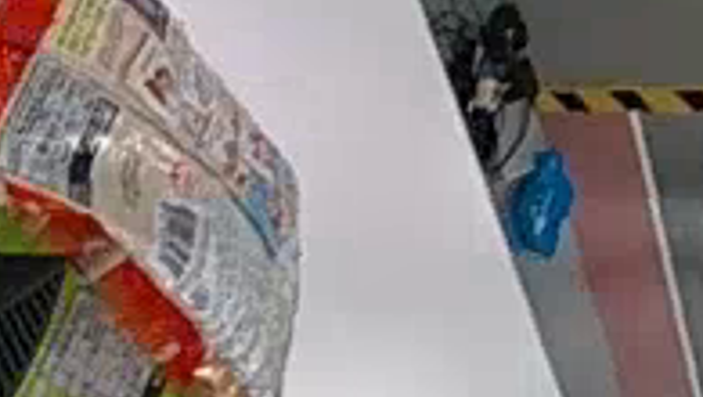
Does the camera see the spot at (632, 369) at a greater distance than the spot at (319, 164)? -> Yep.
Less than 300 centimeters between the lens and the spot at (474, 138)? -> Yep.
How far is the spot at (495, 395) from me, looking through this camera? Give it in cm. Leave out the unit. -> 73.9
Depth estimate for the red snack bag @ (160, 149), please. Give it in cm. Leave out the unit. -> 31.0
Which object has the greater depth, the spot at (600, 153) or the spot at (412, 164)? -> spot at (600, 153)
